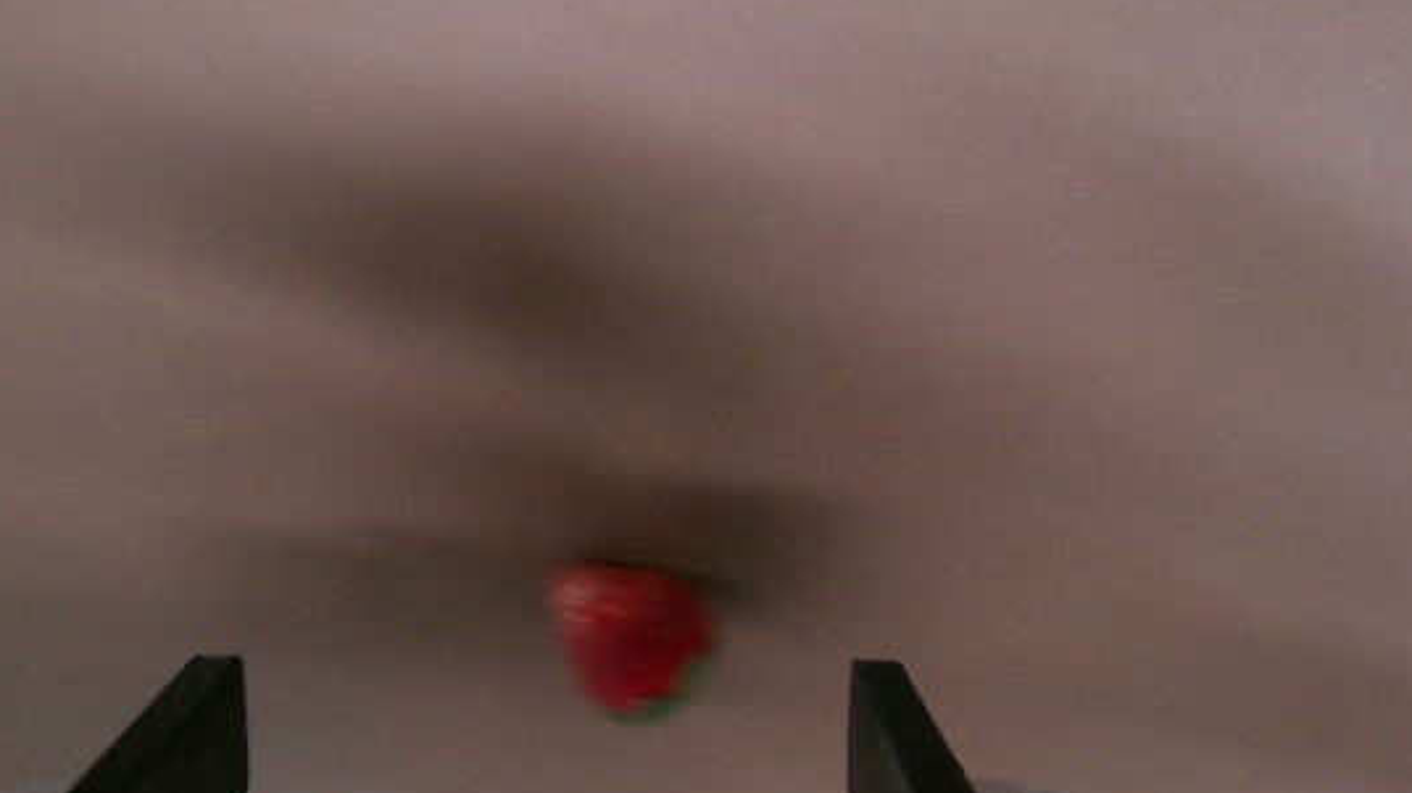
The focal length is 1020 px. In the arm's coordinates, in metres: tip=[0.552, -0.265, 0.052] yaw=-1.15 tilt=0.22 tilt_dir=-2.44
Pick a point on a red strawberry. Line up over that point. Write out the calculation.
Red strawberry: pixel (633, 625)
Where the gripper would land: (548, 504)
Offset right in the image ≈ 0.016 m
Offset up in the image ≈ -0.017 m
Image right, in the arm's axes = (cos(yaw), sin(yaw)) = (cos(-1.15), sin(-1.15)) = (0.408, -0.913)
Image up, in the arm's axes = (-sin(yaw), cos(yaw)) = (0.913, 0.408)
Move = offset right × image right + offset up × image up = 0.016 × (0.408, -0.913) + (-0.017) × (0.913, 0.408) = (-0.009, -0.022) m
Goal = tip + move = (0.552, -0.265) + (-0.009, -0.022) = (0.543, -0.287) m
Length of the move = √((-0.009)² + (-0.022)²) = 0.024 m
Already lined up (within 0.02 m)? 0.024 ≥ 0.02, so no
